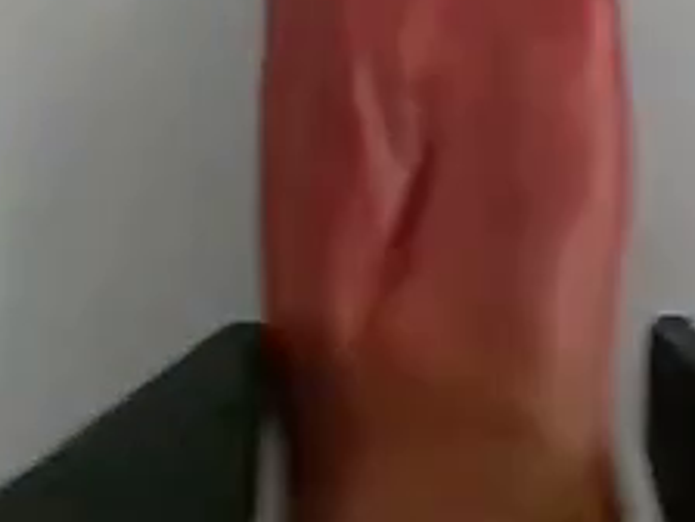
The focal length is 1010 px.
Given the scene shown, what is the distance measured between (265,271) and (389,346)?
0.016m

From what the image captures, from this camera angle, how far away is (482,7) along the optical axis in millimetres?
94

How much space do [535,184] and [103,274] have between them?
0.188 ft

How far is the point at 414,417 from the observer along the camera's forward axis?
92mm

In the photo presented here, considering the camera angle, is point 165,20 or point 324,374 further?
point 165,20

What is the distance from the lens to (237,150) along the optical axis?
0.125 meters

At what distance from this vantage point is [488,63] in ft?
0.305

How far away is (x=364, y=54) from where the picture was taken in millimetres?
93

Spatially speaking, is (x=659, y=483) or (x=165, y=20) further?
(x=165, y=20)

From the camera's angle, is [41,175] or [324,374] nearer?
[324,374]

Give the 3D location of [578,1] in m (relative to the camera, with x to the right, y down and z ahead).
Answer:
(0.022, -0.024, 0.093)

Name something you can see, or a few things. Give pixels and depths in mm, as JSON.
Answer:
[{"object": "long red toy pepper", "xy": [442, 184], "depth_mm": 92}]

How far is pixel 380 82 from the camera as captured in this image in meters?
0.093

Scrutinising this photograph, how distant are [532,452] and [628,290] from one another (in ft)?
0.120

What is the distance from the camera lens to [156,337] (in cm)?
12.2

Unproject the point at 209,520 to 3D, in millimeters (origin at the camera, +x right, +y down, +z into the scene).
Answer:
(-11, 21, 83)

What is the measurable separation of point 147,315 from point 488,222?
0.162 ft

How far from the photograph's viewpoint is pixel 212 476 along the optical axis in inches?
3.29
